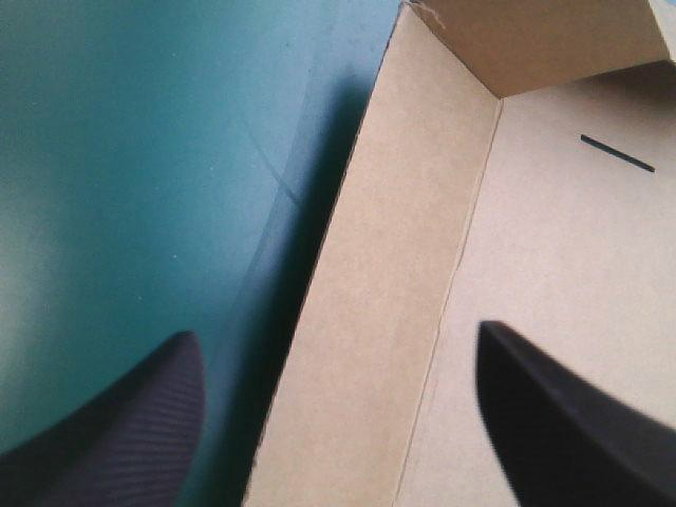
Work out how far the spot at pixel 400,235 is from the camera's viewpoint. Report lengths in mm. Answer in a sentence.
Its depth is about 274 mm.
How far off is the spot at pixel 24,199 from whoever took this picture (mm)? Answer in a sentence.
I'd estimate 234 mm.
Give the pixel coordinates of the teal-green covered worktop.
128,160
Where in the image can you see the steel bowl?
I can't tell, because I don't see any steel bowl.
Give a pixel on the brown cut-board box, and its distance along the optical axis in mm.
561,276, 321 mm
